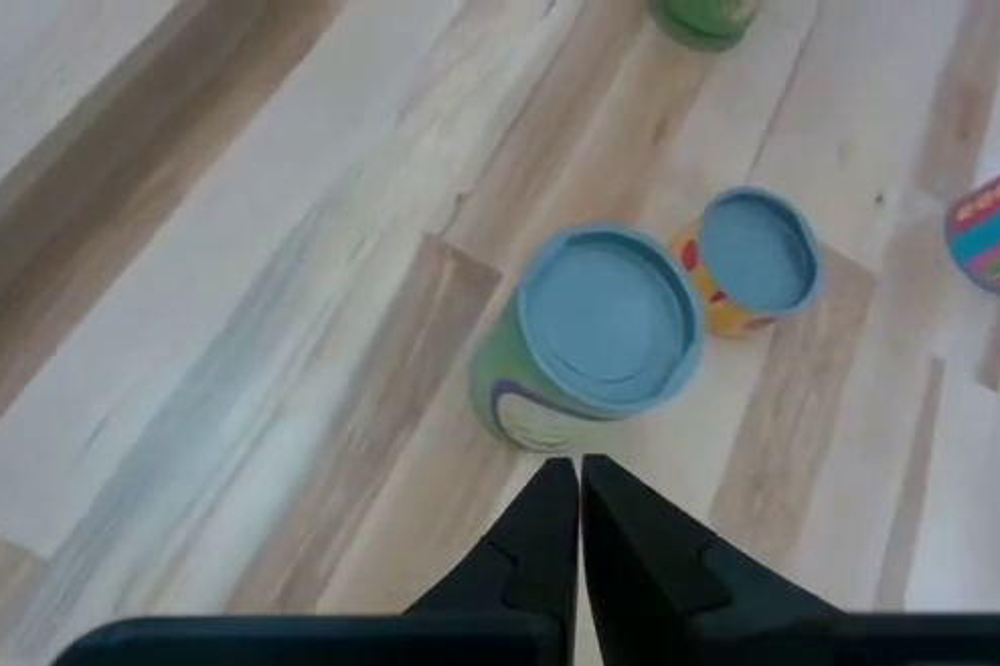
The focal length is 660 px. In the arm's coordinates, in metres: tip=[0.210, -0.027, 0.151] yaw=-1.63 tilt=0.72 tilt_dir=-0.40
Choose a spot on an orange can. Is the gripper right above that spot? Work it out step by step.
Orange can: pixel (745, 252)
Going straight down, the gripper lands at: (425, 545)
Error right in the image ≈ 0.139 m
Error up in the image ≈ 0.133 m
Image right, in the arm's axes = (cos(yaw), sin(yaw)) = (cos(-1.63), sin(-1.63)) = (-0.059, -0.998)
Image up, in the arm's axes = (-sin(yaw), cos(yaw)) = (0.998, -0.059)
Move = error right × image right + error up × image up = 0.139 × (-0.059, -0.998) + 0.133 × (0.998, -0.059) = (0.125, -0.147) m
Goal = tip + move = (0.210, -0.027) + (0.125, -0.147) = (0.335, -0.174) m
Length of the move = √(0.125² + (-0.147)²) = 0.193 m
Lined up (within 0.02 m)? 0.193 ≥ 0.02, so no
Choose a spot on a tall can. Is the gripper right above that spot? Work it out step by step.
Tall can: pixel (594, 345)
Going straight down, the gripper lands at: (425, 545)
Error right in the image ≈ 0.041 m
Error up in the image ≈ 0.061 m
Image right, in the arm's axes = (cos(yaw), sin(yaw)) = (cos(-1.63), sin(-1.63)) = (-0.059, -0.998)
Image up, in the arm's axes = (-sin(yaw), cos(yaw)) = (0.998, -0.059)
Move = error right × image right + error up × image up = 0.041 × (-0.059, -0.998) + 0.061 × (0.998, -0.059) = (0.058, -0.045) m
Goal = tip + move = (0.210, -0.027) + (0.058, -0.045) = (0.268, -0.072) m
Length of the move = √(0.058² + (-0.045)²) = 0.073 m
Lined up (within 0.02 m)? 0.073 ≥ 0.02, so no
